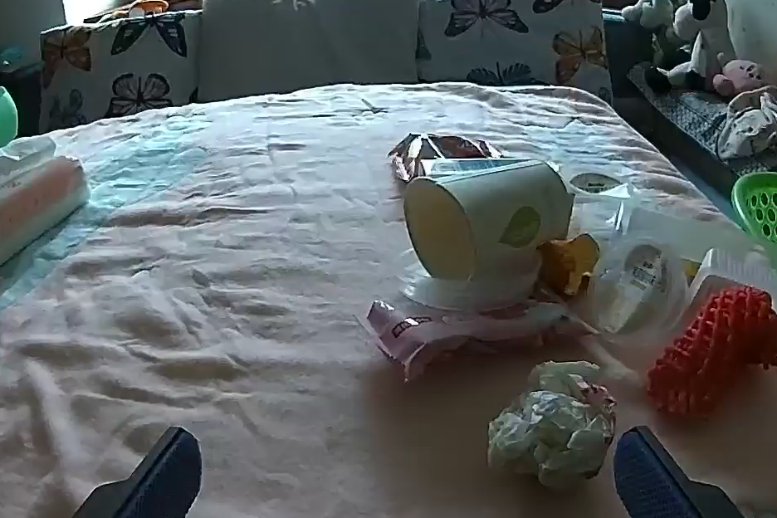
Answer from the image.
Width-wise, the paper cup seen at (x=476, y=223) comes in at 56 mm.
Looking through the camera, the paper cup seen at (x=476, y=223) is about 263 mm away.
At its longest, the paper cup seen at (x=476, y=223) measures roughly 102 mm.
